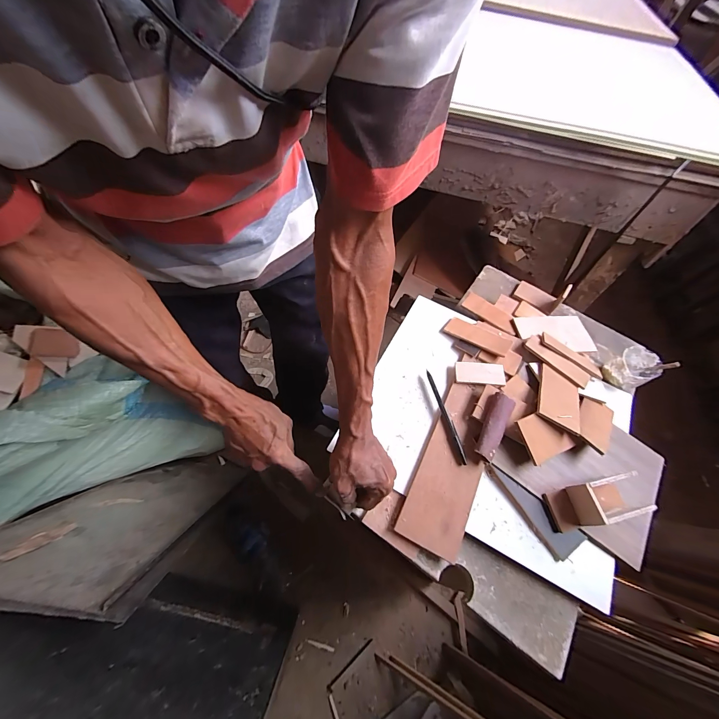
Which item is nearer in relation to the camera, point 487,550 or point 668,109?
point 487,550

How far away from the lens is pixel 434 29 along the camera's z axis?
17.8 centimetres

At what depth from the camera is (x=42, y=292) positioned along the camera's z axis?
0.805ft

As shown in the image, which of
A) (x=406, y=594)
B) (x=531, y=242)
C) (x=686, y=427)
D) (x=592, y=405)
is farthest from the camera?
(x=531, y=242)

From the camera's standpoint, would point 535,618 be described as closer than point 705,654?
Yes

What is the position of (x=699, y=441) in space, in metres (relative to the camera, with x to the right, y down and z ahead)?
(1.271, 0.306, 1.183)

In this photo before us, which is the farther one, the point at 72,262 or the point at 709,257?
the point at 709,257

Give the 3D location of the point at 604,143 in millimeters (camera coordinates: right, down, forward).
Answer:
(540, -477, 697)

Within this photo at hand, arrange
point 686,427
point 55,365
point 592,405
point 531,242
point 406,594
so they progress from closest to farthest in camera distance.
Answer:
point 592,405
point 55,365
point 406,594
point 686,427
point 531,242

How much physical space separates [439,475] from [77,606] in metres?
0.484

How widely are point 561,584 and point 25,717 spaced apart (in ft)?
1.796

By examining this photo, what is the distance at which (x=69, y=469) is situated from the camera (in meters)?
0.631

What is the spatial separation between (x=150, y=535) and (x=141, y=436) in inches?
10.95

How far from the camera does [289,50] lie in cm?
18.0

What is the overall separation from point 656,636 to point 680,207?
3.187ft

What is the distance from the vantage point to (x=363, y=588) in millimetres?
846

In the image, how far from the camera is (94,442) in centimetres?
65.9

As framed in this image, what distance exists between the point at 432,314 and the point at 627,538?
16.81 inches

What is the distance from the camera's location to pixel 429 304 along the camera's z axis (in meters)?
0.597

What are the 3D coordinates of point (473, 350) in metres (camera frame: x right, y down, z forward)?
(0.197, -0.016, 0.543)

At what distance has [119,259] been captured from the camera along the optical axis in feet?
0.948

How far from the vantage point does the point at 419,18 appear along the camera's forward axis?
0.175 meters

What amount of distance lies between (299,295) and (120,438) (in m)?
0.535
